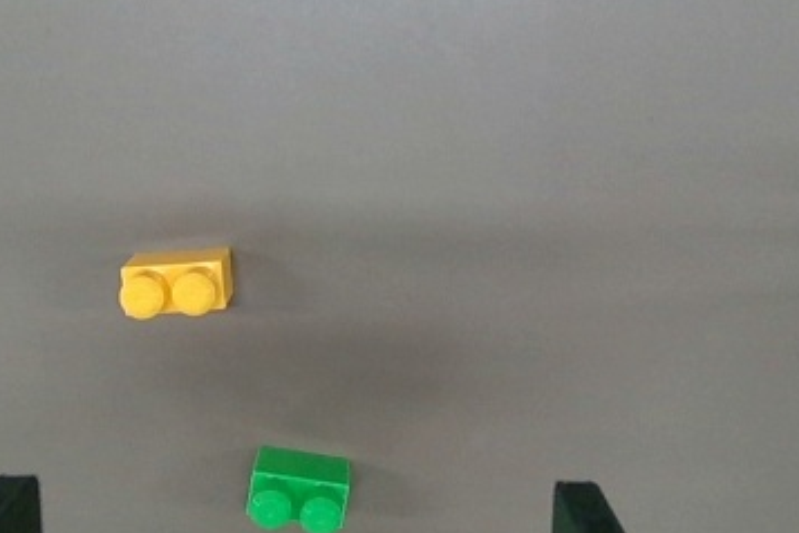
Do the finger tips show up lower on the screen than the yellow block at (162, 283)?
Yes.
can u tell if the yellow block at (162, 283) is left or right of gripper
Left.
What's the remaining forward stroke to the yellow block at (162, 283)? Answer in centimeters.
It's 35.7 cm.
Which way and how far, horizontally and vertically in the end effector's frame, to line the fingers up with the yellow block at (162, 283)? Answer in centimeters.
Move 10.7 cm left and 3.7 cm down.
